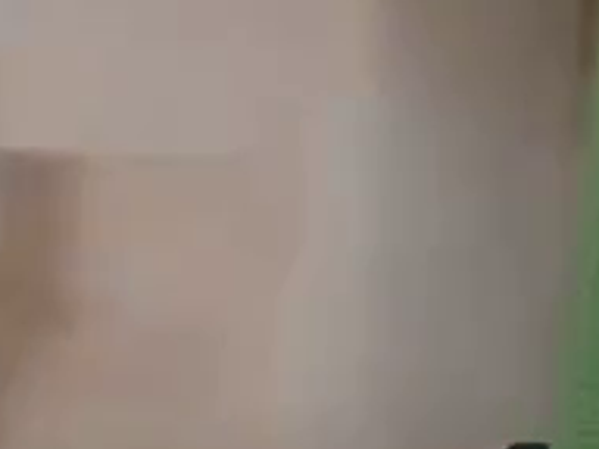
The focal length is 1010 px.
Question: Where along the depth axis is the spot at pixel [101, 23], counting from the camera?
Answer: 0.160m

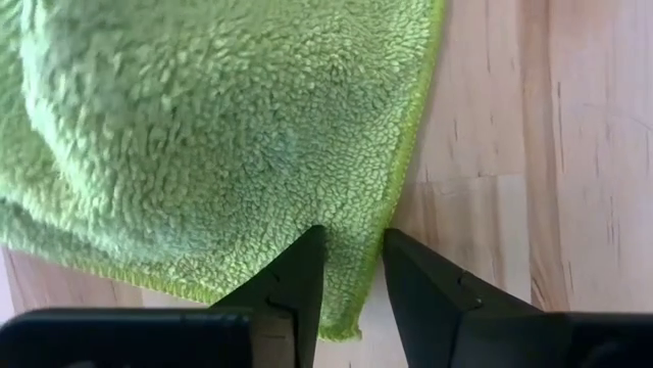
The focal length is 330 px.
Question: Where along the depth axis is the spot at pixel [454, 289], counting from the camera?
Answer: 0.066m

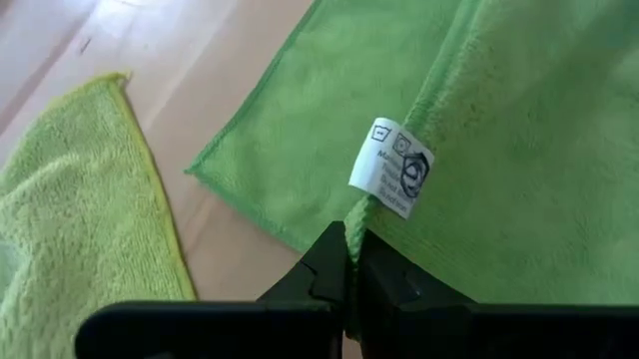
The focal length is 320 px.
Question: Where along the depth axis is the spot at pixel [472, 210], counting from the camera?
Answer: 0.142m

